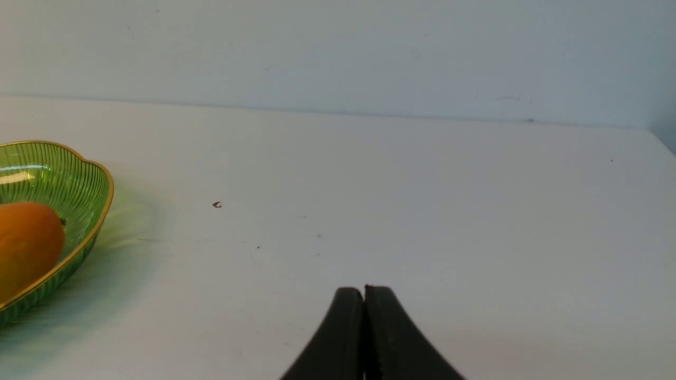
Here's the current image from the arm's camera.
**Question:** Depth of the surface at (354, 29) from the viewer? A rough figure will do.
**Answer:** 51 centimeters

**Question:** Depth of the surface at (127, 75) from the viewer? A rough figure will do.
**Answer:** 56 centimeters

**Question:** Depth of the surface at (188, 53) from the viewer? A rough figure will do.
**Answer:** 54 centimeters

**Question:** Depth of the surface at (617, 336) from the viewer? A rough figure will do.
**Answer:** 30 centimeters

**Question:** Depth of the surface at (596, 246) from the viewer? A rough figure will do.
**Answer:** 37 centimeters

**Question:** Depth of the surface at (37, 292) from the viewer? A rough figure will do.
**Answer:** 29 centimeters

